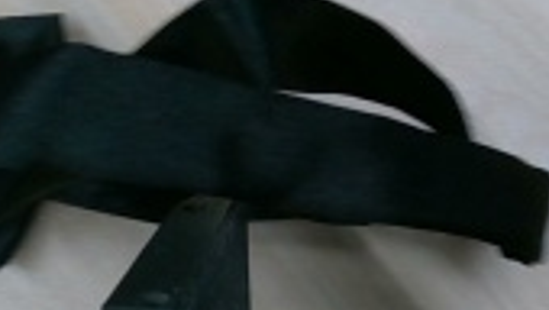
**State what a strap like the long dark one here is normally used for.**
Fastening or holding things

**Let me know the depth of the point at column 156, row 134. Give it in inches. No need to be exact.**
4 inches

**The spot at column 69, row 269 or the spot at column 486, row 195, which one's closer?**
the spot at column 486, row 195

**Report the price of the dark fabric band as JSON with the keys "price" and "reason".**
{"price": null, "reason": "The price can't be told from the photo."}

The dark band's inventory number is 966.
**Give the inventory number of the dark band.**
966

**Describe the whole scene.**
A wide, dark band of what looks like fabric stretches across the view, with another dark piece curving in a loop above it. They lie on a pale, light-coloured surface, and a dark tapered shape reaches in from the bottom edge. The picture is blurry, so fine details are hard to make out.

